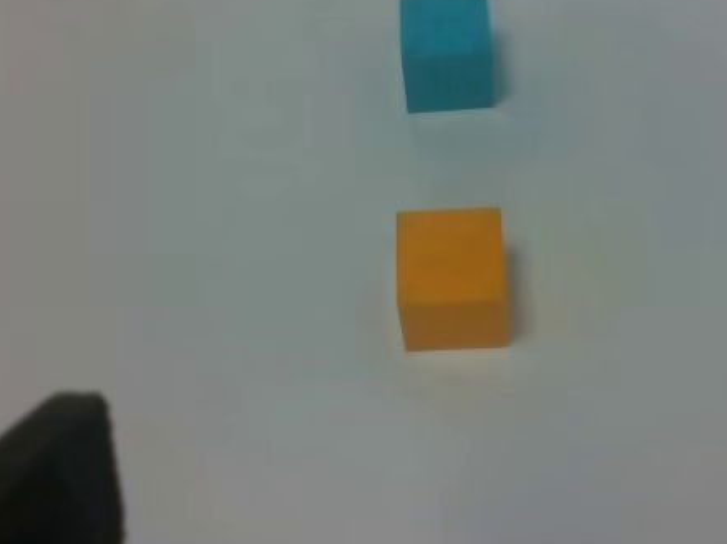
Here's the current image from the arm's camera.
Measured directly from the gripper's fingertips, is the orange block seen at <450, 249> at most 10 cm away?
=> No
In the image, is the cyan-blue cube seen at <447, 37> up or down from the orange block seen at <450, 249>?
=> Up
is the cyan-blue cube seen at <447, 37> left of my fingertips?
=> No
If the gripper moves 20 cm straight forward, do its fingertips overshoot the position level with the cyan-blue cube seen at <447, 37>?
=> No
